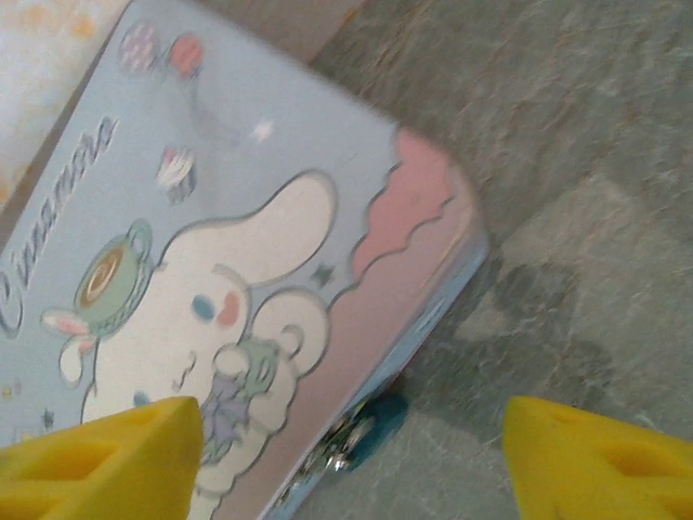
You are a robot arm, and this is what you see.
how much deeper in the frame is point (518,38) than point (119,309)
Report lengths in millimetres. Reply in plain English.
Roughly 37 millimetres farther from the camera.
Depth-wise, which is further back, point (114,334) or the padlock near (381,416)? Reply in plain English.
The padlock near (381,416) is further.
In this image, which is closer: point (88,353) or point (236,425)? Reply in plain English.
That's point (236,425).
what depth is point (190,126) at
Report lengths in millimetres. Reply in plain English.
About 119 millimetres.
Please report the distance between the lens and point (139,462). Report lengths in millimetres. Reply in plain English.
67 millimetres from the camera.
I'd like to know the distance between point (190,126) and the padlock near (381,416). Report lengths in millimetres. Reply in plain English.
~113 millimetres
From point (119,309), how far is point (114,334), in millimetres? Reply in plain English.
8 millimetres or so.
